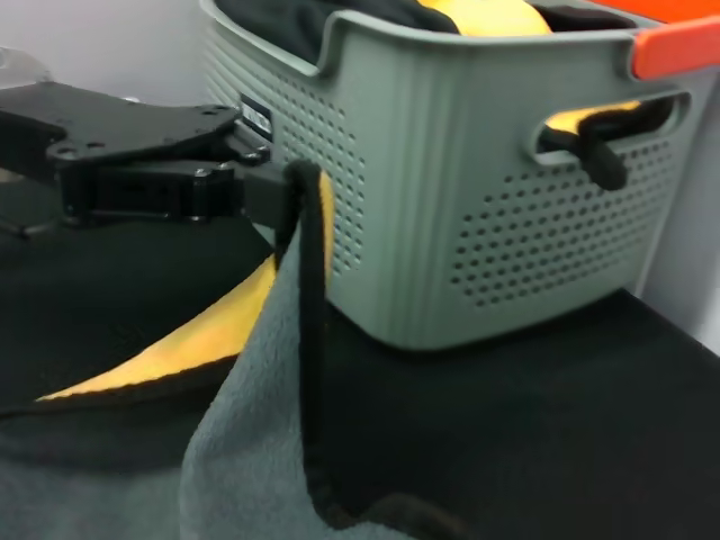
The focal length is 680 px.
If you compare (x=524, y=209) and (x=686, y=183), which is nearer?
(x=524, y=209)

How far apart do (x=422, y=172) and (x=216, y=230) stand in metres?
0.264

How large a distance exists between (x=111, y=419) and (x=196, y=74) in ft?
1.474

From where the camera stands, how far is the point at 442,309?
0.379 metres

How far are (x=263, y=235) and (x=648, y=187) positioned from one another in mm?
279

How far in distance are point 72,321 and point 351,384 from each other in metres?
0.196

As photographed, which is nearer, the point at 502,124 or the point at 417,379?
the point at 502,124

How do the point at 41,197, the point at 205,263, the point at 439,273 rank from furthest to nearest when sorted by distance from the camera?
1. the point at 41,197
2. the point at 205,263
3. the point at 439,273

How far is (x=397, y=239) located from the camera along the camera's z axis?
1.174ft

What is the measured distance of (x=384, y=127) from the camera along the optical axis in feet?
1.091

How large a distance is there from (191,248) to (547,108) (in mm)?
304

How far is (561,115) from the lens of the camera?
1.171ft

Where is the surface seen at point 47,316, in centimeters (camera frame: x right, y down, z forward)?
(-20.7, 2.8, 44.5)

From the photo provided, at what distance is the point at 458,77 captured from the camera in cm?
29.9

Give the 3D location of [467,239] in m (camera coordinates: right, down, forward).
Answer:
(0.052, -0.018, 0.356)

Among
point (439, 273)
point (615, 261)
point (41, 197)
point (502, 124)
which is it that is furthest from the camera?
point (41, 197)

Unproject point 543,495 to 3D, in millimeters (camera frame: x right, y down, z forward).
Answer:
(82, 103, 319)

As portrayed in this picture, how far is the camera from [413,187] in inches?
13.22

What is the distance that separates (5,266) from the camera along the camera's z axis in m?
0.493

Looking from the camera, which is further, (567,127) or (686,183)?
(686,183)

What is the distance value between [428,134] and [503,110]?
36 mm

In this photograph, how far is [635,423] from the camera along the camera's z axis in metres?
0.366

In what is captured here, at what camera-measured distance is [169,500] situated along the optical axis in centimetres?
30.7
